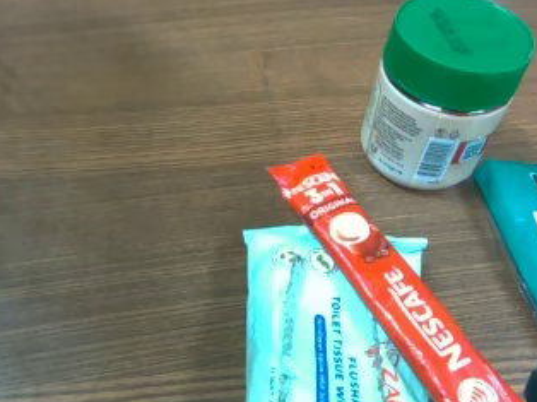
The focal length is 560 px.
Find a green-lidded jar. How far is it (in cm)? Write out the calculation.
Location: (459, 43)
Edge pixels: (381, 62), (502, 119)
Apparent span = √((502 - 381)² + (119 - 62)²) = 134 px
Physical span ≈ 6.3 cm
Depth = focal length · physical span / apparent span = 560 · 6.3 / 134 = 26.3 cm
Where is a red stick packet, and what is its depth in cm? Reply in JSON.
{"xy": [474, 397], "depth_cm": 19.9}
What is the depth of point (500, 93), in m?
0.25
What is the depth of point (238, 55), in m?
0.38
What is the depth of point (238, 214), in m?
0.29
